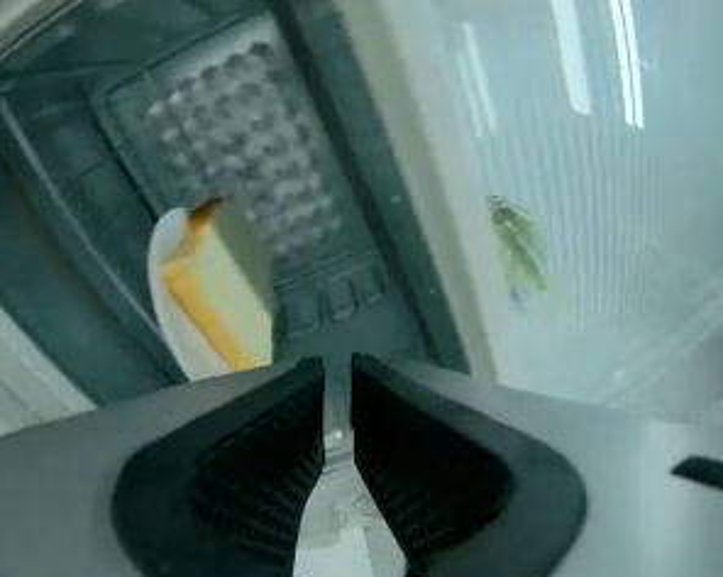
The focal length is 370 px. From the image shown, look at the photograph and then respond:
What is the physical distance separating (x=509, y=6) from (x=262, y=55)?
11.59 inches

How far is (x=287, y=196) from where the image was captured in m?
0.393

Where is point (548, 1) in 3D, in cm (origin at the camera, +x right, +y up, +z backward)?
(24.1, 32.6, -33.4)

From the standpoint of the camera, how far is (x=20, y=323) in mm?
160

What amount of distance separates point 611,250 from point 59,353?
2.562 ft

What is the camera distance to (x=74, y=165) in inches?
9.59

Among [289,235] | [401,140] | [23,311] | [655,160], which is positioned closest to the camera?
[401,140]

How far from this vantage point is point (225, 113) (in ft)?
1.065

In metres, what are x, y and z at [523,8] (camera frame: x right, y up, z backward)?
(0.205, 0.313, -0.336)

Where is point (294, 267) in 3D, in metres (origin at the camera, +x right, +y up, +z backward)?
(-0.081, 0.024, -0.450)

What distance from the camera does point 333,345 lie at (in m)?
0.389

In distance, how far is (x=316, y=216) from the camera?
16.30 inches

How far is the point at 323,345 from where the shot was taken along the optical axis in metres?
0.394

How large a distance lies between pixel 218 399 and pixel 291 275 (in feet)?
1.228

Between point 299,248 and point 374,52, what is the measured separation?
1.120 feet

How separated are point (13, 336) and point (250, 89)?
290 millimetres

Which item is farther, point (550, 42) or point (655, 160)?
point (655, 160)

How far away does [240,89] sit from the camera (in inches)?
12.28

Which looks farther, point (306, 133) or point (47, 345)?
point (306, 133)

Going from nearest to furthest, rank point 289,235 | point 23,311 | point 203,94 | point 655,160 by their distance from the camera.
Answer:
point 23,311 → point 203,94 → point 289,235 → point 655,160

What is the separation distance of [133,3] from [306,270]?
0.355 metres

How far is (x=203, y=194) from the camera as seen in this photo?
0.371 m

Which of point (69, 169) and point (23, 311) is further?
point (69, 169)
